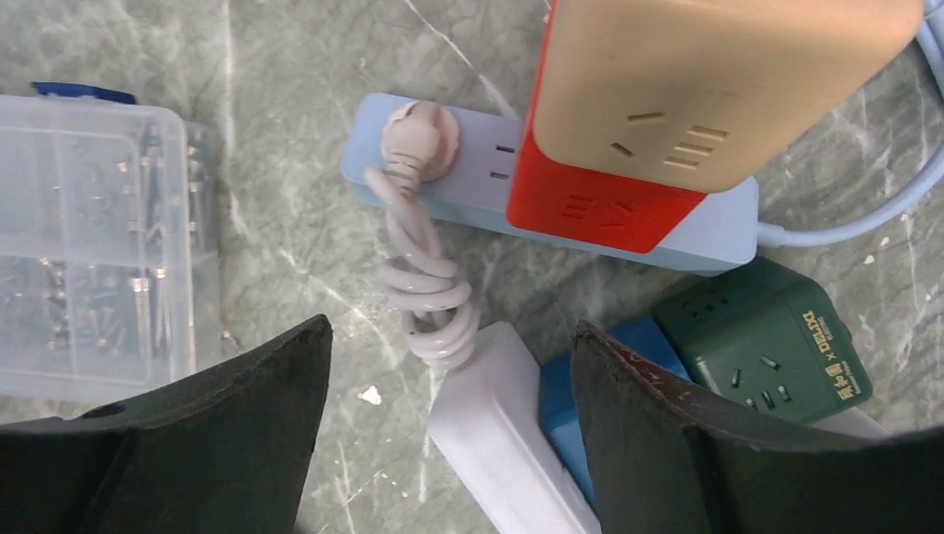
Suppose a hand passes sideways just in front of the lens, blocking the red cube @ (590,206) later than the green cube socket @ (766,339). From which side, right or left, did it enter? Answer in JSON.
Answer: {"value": "right"}
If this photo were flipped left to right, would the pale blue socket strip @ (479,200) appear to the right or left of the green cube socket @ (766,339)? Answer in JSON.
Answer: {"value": "right"}
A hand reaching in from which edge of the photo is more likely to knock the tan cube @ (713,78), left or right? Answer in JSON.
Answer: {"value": "right"}
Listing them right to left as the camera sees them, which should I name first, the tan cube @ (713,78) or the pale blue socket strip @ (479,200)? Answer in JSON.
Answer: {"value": "the tan cube"}
